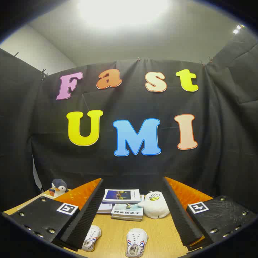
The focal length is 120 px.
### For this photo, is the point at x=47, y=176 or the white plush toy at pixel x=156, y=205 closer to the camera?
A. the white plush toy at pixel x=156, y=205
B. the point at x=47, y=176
A

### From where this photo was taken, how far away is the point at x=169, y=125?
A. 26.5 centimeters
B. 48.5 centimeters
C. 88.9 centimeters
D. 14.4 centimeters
C

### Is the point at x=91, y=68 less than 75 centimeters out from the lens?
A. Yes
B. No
B

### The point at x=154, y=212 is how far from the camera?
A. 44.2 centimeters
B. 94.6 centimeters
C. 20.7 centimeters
A

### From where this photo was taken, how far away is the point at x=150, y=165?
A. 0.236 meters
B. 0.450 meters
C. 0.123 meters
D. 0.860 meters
D

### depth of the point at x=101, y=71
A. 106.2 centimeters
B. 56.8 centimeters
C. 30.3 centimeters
A

